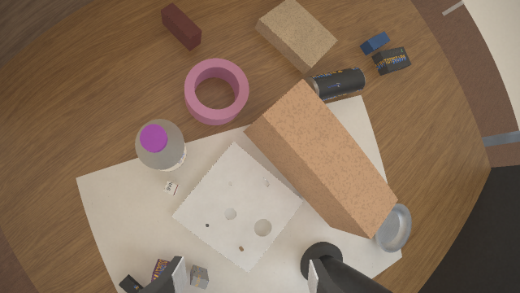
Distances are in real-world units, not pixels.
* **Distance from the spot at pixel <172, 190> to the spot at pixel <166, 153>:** 9 cm
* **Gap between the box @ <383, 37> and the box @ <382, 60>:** 1 cm
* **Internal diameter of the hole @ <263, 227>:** 3 cm
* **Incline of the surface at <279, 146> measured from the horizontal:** 90°
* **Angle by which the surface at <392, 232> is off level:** 1°
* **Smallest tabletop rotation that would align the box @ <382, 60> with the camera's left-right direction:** 23°
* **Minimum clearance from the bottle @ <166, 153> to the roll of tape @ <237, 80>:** 4 cm
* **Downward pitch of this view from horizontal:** 73°
